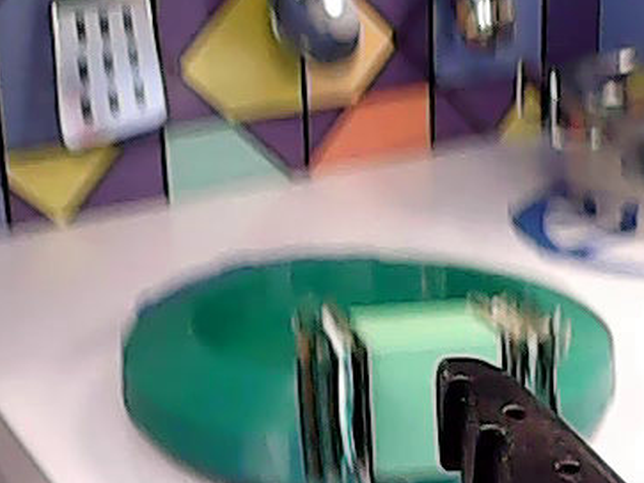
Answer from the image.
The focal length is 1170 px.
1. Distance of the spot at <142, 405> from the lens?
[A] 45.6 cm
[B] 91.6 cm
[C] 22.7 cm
C
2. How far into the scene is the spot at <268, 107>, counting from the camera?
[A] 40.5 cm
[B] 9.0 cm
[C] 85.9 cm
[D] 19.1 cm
A
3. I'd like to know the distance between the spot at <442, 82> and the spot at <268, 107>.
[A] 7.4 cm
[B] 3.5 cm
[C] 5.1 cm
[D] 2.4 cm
A
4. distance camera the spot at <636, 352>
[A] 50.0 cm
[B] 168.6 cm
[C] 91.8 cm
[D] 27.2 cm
D
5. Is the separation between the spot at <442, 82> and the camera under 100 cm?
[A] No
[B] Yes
B
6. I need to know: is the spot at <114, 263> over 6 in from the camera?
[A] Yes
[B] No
A
